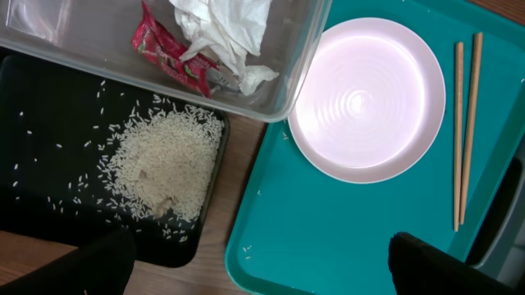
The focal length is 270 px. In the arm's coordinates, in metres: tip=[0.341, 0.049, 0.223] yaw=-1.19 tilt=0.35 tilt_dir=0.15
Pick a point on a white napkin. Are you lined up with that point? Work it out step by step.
White napkin: pixel (223, 24)
Going straight down, the gripper lands at: (247, 154)
Offset right in the picture ≈ -0.024 m
Offset up in the picture ≈ 0.133 m
Picture right, in the arm's axes = (cos(yaw), sin(yaw)) = (cos(-1.19), sin(-1.19)) = (0.372, -0.928)
Picture up, in the arm's axes = (-sin(yaw), cos(yaw)) = (0.928, 0.372)
Move = offset right × picture right + offset up × picture up = -0.024 × (0.372, -0.928) + 0.133 × (0.928, 0.372) = (0.114, 0.072) m
Target = tip + move = (0.341, 0.049) + (0.114, 0.072) = (0.455, 0.121) m
Length of the move = √(0.114² + 0.072²) = 0.135 m
Lined up (within 0.02 m)? 0.135 ≥ 0.02, so no
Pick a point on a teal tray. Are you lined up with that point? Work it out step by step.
Teal tray: pixel (317, 224)
Going straight down, the gripper lands at: (247, 154)
Offset right in the picture ≈ 0.090 m
Offset up in the picture ≈ -0.089 m
Picture right, in the arm's axes = (cos(yaw), sin(yaw)) = (cos(-1.19), sin(-1.19)) = (0.372, -0.928)
Picture up, in the arm's axes = (-sin(yaw), cos(yaw)) = (0.928, 0.372)
Move = offset right × picture right + offset up × picture up = 0.090 × (0.372, -0.928) + (-0.089) × (0.928, 0.372) = (-0.049, -0.117) m
Target = tip + move = (0.341, 0.049) + (-0.049, -0.117) = (0.292, -0.068) m
Length of the move = √((-0.049)² + (-0.117)²) = 0.127 m
Lined up (within 0.02 m)? 0.127 ≥ 0.02, so no
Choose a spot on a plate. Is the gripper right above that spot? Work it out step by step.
Plate: pixel (365, 118)
Going straight down, the gripper lands at: (247, 154)
Offset right in the picture ≈ 0.143 m
Offset up in the picture ≈ 0.045 m
Picture right, in the arm's axes = (cos(yaw), sin(yaw)) = (cos(-1.19), sin(-1.19)) = (0.372, -0.928)
Picture up, in the arm's axes = (-sin(yaw), cos(yaw)) = (0.928, 0.372)
Move = offset right × picture right + offset up × picture up = 0.143 × (0.372, -0.928) + 0.045 × (0.928, 0.372) = (0.095, -0.116) m
Target = tip + move = (0.341, 0.049) + (0.095, -0.116) = (0.436, -0.067) m
Length of the move = √(0.095² + (-0.116)²) = 0.150 m
Lined up (within 0.02 m)? 0.150 ≥ 0.02, so no
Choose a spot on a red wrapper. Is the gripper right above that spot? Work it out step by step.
Red wrapper: pixel (156, 43)
Going straight down, the gripper lands at: (247, 154)
Offset right in the picture ≈ -0.088 m
Offset up in the picture ≈ 0.113 m
Picture right, in the arm's axes = (cos(yaw), sin(yaw)) = (cos(-1.19), sin(-1.19)) = (0.372, -0.928)
Picture up, in the arm's axes = (-sin(yaw), cos(yaw)) = (0.928, 0.372)
Move = offset right × picture right + offset up × picture up = -0.088 × (0.372, -0.928) + 0.113 × (0.928, 0.372) = (0.072, 0.124) m
Target = tip + move = (0.341, 0.049) + (0.072, 0.124) = (0.413, 0.173) m
Length of the move = √(0.072² + 0.124²) = 0.143 m
Lined up (within 0.02 m)? 0.143 ≥ 0.02, so no
